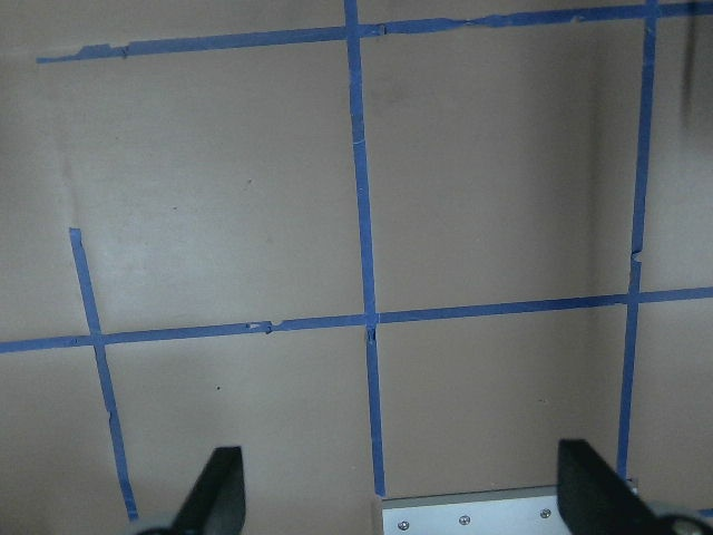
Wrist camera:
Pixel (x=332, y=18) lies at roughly 0.403 m from the camera.
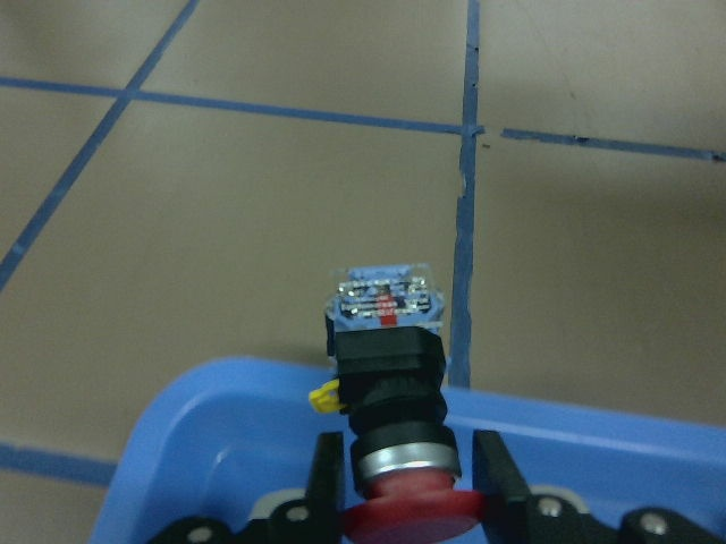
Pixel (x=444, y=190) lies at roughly 0.326 m from the camera.
